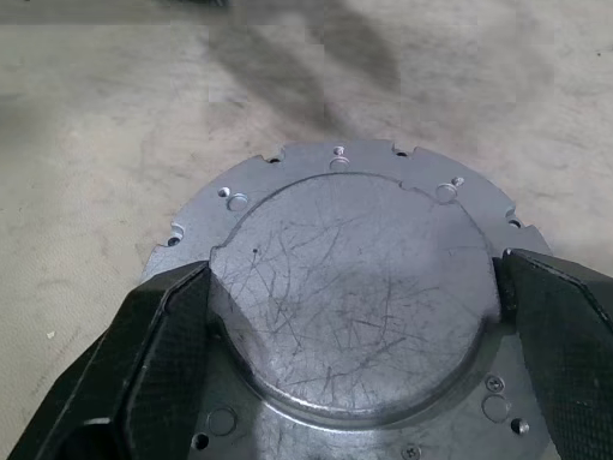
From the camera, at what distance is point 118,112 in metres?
0.201

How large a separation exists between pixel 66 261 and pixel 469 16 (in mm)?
214

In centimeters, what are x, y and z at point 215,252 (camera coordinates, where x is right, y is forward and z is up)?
(-2.0, 10.4, -0.5)

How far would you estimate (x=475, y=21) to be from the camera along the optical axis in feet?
0.767

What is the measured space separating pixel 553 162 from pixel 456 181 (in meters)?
0.085

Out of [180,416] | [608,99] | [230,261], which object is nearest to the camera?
[180,416]

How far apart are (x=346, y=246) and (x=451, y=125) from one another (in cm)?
11.4

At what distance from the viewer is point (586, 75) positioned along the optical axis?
21.0 cm

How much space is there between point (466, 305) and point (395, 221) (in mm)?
24

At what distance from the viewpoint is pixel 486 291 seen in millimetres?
95

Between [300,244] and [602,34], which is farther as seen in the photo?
[602,34]

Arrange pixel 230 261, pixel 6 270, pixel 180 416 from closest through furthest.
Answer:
pixel 180 416, pixel 230 261, pixel 6 270

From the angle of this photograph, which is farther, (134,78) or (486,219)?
(134,78)

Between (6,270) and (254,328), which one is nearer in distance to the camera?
(254,328)

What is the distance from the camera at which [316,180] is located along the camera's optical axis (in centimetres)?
11.2

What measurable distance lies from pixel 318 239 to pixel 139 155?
11.1 cm

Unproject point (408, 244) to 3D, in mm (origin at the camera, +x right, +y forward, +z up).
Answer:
(22, 102, -3)

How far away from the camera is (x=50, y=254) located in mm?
160

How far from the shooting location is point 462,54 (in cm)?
21.9

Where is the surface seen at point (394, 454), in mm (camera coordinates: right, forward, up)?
(15, 80, -39)

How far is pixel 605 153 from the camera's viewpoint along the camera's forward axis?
181 millimetres

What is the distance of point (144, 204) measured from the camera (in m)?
0.172

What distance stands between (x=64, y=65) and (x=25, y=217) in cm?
8.8
